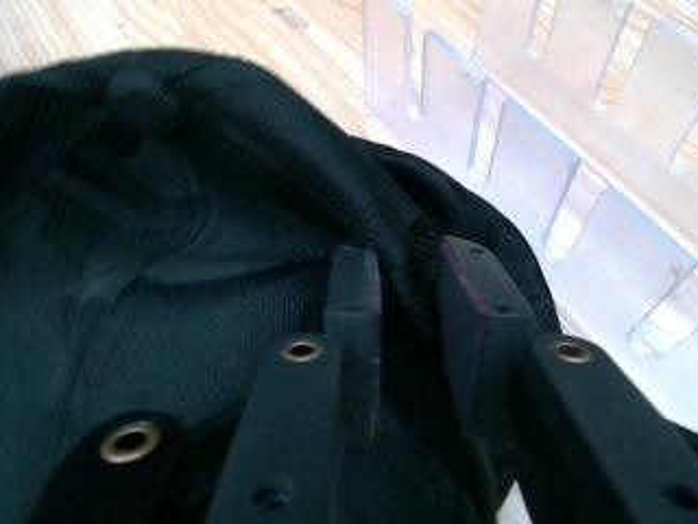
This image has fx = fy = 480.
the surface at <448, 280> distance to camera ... 9.2 cm.
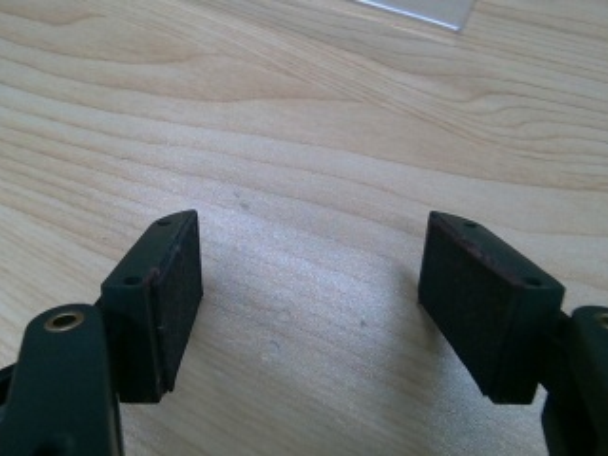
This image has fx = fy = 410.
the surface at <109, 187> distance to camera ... 12.6 cm.
